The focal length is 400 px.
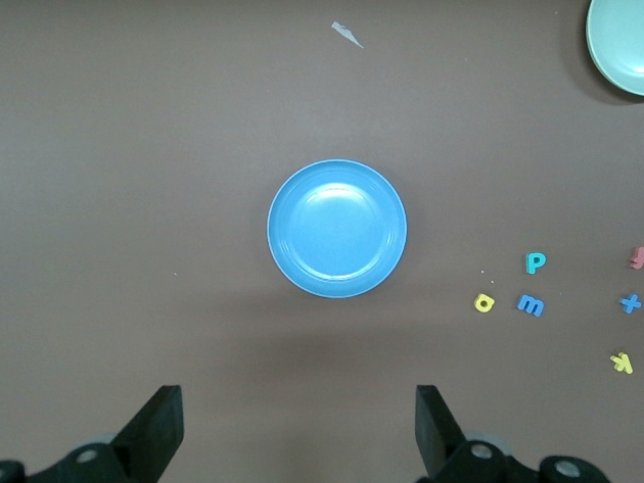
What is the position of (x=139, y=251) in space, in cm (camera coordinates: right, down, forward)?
(-27.4, 1.5, 59.4)

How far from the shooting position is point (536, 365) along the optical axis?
603 mm

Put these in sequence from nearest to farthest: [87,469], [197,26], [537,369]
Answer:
[87,469] → [197,26] → [537,369]

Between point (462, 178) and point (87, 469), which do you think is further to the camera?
point (462, 178)

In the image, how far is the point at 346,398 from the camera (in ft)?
2.011

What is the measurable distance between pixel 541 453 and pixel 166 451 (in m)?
0.682

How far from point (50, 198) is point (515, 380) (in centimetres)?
75.8

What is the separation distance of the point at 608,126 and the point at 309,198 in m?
0.446

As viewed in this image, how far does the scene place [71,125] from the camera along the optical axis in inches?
22.71

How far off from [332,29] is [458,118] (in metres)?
0.220

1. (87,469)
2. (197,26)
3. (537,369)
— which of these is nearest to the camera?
(87,469)

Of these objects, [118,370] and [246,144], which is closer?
[246,144]

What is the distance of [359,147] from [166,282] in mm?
352

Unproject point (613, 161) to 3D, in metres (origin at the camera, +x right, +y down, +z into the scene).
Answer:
(0.426, -0.116, 0.571)

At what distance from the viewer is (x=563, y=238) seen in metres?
0.583

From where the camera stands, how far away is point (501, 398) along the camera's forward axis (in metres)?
0.609

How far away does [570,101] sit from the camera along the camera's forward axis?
0.563 m

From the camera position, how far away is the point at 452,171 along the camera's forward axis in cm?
57.6

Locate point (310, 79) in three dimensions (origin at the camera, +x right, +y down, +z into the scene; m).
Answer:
(-0.017, -0.232, 0.566)

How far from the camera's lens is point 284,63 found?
564 mm

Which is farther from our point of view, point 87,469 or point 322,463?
point 322,463

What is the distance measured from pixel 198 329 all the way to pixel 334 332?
20.8 cm

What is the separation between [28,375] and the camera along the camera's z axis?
617 millimetres
